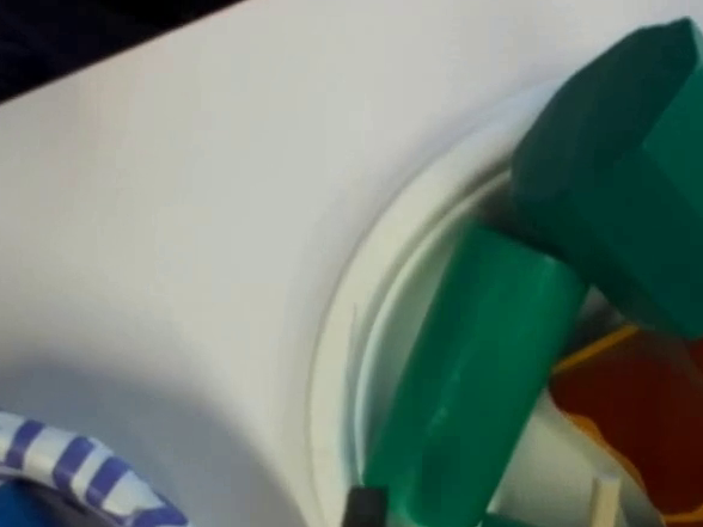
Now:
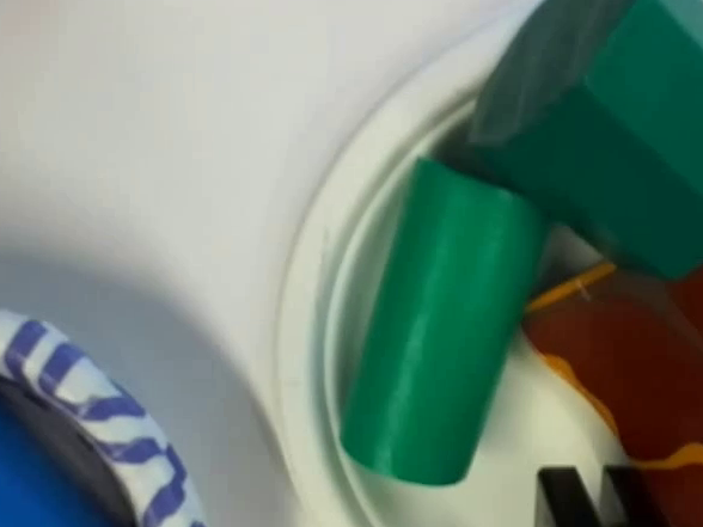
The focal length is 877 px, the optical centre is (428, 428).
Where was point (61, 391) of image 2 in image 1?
[107, 504]
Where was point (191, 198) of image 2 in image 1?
[224, 311]
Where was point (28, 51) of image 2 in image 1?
[68, 178]
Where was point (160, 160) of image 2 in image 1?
[194, 276]
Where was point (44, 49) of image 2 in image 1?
[84, 175]
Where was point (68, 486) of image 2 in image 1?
out of view
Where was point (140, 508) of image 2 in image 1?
out of view
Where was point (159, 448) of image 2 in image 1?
out of view
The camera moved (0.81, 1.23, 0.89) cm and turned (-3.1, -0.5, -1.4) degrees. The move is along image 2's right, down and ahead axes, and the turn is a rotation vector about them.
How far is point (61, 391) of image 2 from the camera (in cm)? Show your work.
Match in image 1: (107, 504)
Lens distortion: small
Without the rotation = (107, 504) rotated by (3.1, 0.5, 1.4) degrees = (115, 448)
Disparity in y = 448 - 391 = 57 px
Pixels from centre = 448 - 428 = 20 px
Depth = (focal length * move down - pixels from centre * move ahead) / disparity = (877 * 1.23 - 20 * 0.89) / 57 = (1078.71 - 17.8) / 57 = 1060.91 / 57 = 18.6 cm
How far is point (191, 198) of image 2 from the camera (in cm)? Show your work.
Match in image 1: (224, 311)
Lens distortion: small
Without the rotation = (224, 311) rotated by (3.1, 0.5, 1.4) degrees = (234, 258)
Disparity in y = 258 - 198 = 60 px
Pixels from centre = 258 - 428 = -170 px
Depth = (focal length * move down - pixels from centre * move ahead) / disparity = (877 * 1.23 - (-170) * 0.89) / 60 = (1078.71 - (-151.3)) / 60 = 1230.01 / 60 = 20.5 cm
